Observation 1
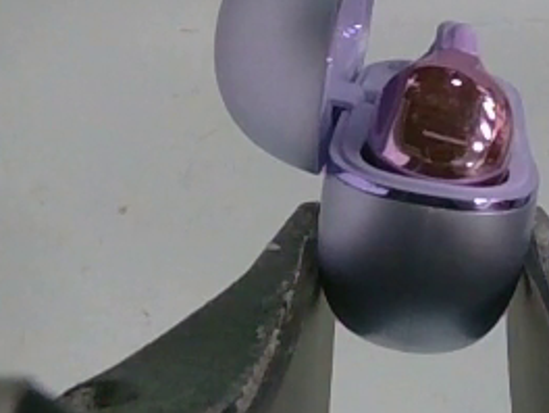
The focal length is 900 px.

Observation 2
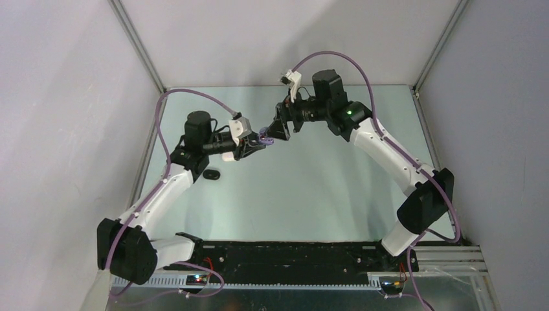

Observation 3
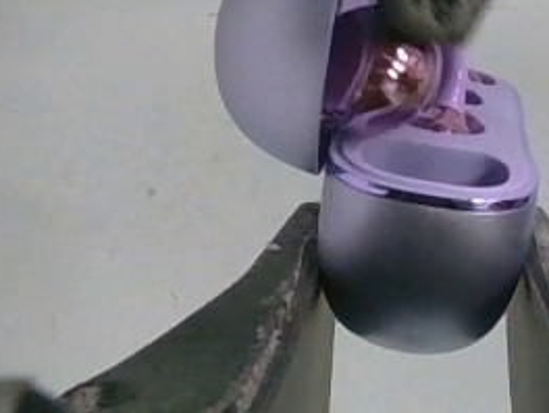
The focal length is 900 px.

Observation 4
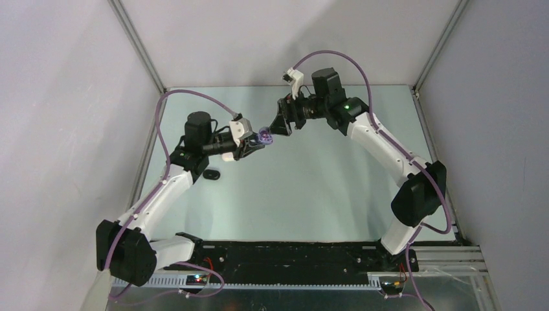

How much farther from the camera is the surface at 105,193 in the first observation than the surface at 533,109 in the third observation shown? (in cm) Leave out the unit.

6.6

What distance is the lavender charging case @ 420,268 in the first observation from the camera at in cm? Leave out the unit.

10.9

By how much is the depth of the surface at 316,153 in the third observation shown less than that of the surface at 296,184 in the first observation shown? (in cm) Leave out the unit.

33.0

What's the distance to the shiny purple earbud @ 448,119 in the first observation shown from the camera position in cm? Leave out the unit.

10.5

